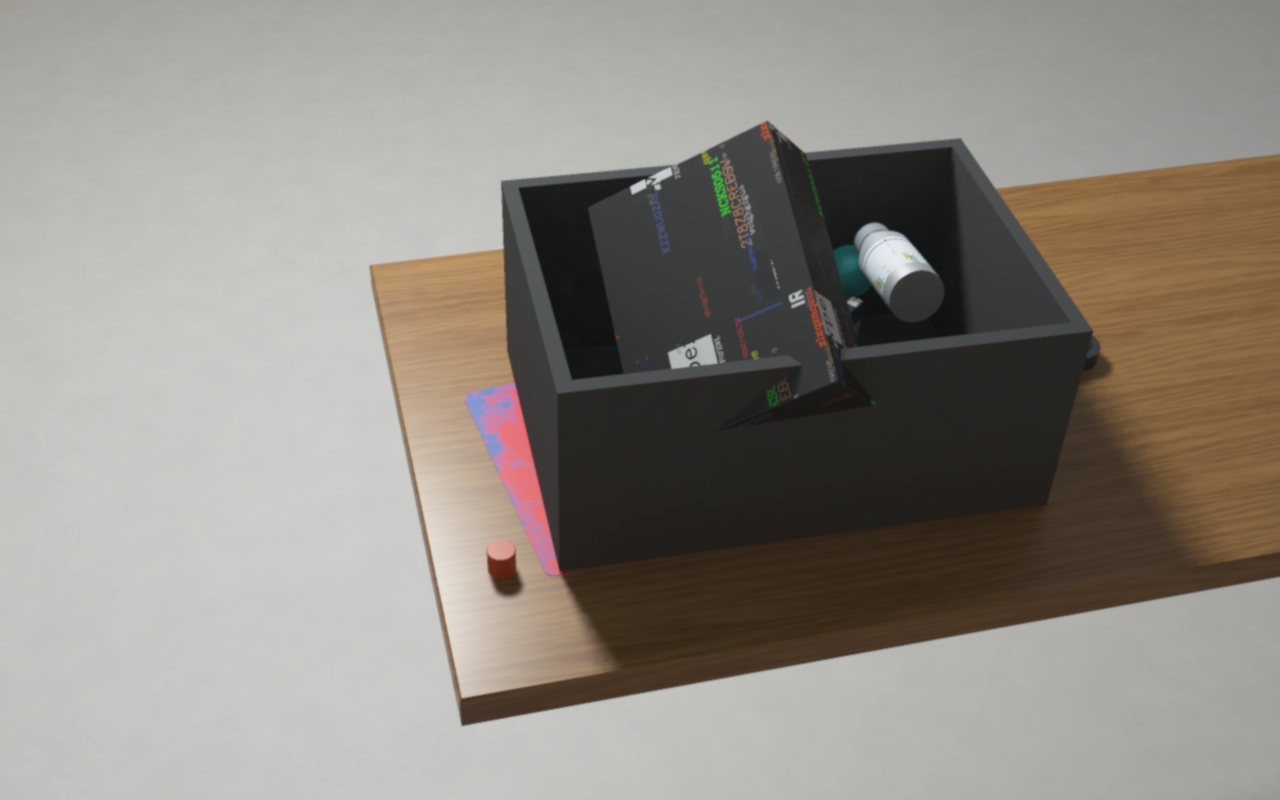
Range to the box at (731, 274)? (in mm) The box at (731, 274) sits 1118 mm from the camera.
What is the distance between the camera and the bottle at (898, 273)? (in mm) The scene depth at the bottle at (898, 273) is 1190 mm.
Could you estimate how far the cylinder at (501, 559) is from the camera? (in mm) The cylinder at (501, 559) sits 1134 mm from the camera.
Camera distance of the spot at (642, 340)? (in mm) In this image, the depth of the spot at (642, 340) is roughly 1143 mm.
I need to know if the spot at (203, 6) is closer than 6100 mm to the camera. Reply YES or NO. YES
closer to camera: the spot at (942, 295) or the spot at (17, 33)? Between the spot at (17, 33) and the spot at (942, 295), the nearer to the camera turns out to be the spot at (942, 295).
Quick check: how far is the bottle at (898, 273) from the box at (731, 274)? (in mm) The segment joining the bottle at (898, 273) and the box at (731, 274) has a length of 148 mm.
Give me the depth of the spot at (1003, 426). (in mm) The photo places the spot at (1003, 426) at a depth of 1153 mm.
